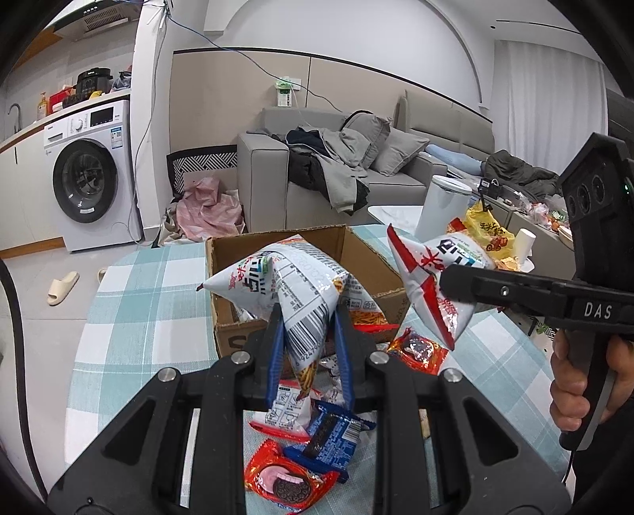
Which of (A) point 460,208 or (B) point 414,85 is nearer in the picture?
(A) point 460,208

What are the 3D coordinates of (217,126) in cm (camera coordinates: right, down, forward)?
(-95.7, -125.9, 214.3)

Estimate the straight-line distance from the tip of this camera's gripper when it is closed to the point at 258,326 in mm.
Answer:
131

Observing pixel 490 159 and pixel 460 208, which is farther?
pixel 490 159

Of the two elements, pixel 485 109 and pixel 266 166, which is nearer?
pixel 266 166

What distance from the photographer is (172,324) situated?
1.243 ft

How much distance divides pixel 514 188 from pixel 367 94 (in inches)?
76.14

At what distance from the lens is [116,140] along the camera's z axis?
48.67 inches

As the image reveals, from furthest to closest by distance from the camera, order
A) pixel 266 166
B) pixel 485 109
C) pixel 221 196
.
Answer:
pixel 485 109, pixel 221 196, pixel 266 166

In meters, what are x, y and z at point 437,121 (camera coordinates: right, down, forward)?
(1.647, -1.666, 2.569)

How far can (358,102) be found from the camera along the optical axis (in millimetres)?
2366

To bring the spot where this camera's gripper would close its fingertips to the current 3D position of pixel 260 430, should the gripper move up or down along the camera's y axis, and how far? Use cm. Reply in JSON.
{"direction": "down", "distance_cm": 18.9}

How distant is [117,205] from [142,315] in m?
1.733

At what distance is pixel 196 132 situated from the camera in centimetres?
211.3

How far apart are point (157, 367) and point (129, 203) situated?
1.826 metres

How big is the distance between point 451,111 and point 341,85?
167.3 cm

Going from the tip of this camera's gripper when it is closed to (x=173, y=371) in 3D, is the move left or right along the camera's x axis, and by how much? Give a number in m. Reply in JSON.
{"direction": "left", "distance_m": 0.047}

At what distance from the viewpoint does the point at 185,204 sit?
6.691 feet

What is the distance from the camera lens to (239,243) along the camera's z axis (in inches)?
16.07

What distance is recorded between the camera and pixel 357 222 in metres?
1.905

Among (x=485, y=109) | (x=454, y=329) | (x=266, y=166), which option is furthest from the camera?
(x=485, y=109)

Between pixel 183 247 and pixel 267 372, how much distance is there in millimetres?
621

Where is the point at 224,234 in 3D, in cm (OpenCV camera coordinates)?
(-66.9, -11.2, 181.0)

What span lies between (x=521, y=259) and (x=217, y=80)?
2.842 m

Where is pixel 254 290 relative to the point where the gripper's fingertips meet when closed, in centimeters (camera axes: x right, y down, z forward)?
(-3.3, -1.1, 0.8)

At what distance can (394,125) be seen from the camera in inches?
101.42

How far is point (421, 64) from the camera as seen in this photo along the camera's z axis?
229.6cm
